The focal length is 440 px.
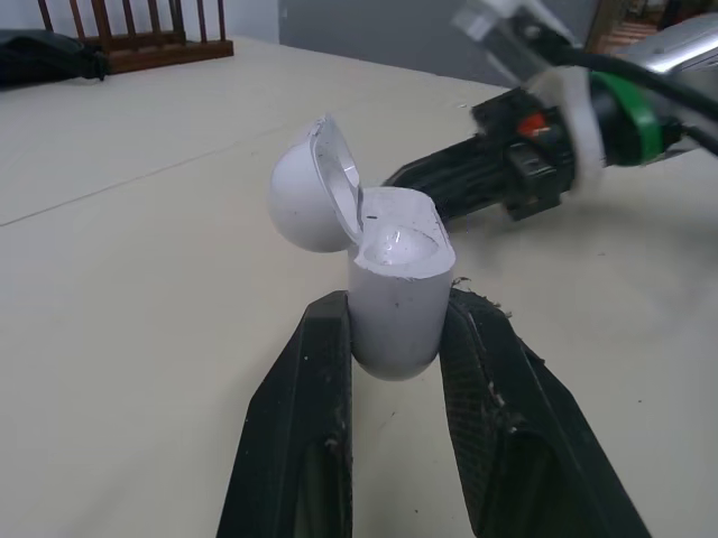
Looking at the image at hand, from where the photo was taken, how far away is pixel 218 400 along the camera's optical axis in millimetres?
149

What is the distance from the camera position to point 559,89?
0.638 ft

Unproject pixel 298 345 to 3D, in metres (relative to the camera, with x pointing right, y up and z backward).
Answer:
(-0.010, -0.013, -0.073)

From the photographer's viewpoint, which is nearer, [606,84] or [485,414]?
[485,414]

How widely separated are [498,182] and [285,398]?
0.596ft

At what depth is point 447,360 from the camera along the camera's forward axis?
84 millimetres

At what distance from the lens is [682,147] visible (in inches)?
8.32

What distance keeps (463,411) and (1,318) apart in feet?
0.63

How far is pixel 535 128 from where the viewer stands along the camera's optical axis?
203 millimetres

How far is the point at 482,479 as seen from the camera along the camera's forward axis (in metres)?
0.07

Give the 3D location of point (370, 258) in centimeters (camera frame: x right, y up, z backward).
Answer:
(0.2, 0.2, -8.1)

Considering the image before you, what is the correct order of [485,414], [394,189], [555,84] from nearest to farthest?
[485,414] → [394,189] → [555,84]

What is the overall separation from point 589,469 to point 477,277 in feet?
0.53

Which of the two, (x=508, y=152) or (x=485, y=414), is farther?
(x=508, y=152)

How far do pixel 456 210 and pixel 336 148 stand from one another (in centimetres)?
14.1

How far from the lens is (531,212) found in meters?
0.22

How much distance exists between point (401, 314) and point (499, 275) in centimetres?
15.1

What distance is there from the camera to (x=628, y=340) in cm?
18.5

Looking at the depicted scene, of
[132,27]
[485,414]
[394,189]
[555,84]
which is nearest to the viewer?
[485,414]

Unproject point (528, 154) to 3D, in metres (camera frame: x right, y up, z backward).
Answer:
(0.079, 0.054, -0.205)

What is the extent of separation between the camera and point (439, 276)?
78mm

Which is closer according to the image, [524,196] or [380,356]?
[380,356]
